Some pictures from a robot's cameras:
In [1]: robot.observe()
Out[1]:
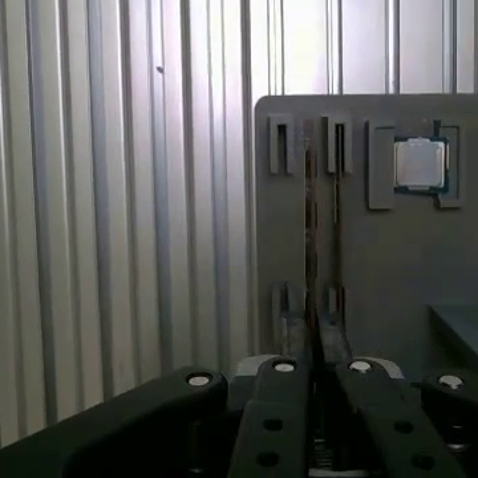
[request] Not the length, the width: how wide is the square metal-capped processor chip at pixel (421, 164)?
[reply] 3.2 centimeters.
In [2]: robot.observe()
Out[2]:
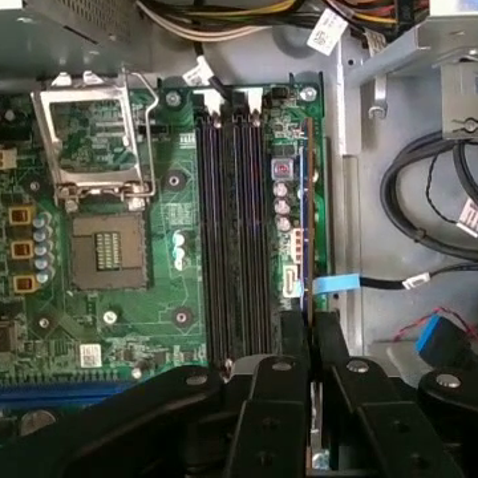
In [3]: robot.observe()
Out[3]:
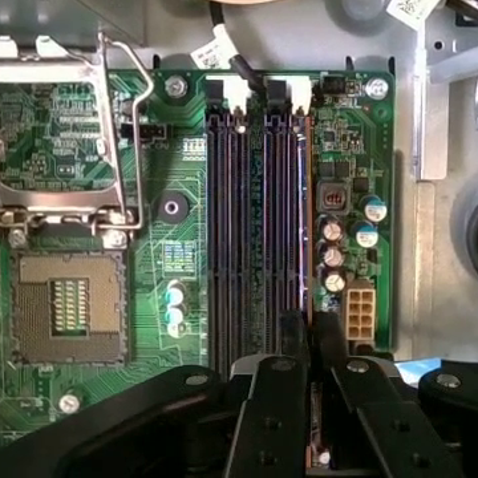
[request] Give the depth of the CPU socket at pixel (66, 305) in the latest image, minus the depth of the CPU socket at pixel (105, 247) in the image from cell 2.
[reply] -9.1 centimeters.
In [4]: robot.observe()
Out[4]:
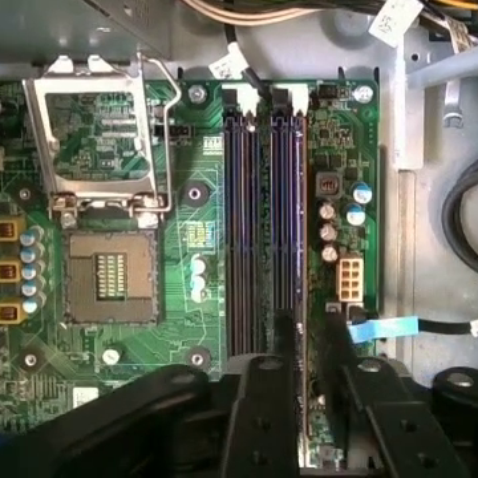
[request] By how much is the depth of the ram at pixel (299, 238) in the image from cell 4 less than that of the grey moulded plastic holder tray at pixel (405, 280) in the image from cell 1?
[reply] 13.6 centimeters.
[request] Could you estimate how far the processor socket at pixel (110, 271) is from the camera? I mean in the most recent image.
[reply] 23.3 centimeters.
